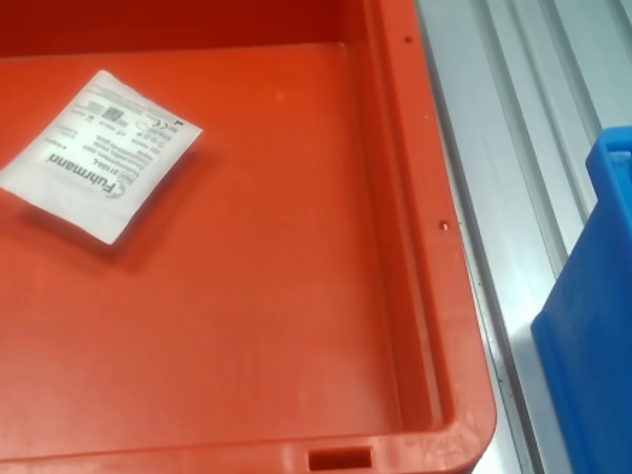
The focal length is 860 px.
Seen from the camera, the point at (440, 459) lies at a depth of 29.7 cm.
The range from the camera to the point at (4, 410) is 37.9 cm.
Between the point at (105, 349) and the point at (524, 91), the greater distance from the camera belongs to the point at (524, 91).
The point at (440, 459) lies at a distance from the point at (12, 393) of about 19.8 cm.
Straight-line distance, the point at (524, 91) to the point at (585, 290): 17.5 cm.
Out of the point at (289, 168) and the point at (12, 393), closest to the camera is the point at (12, 393).
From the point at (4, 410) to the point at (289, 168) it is 18.4 cm.
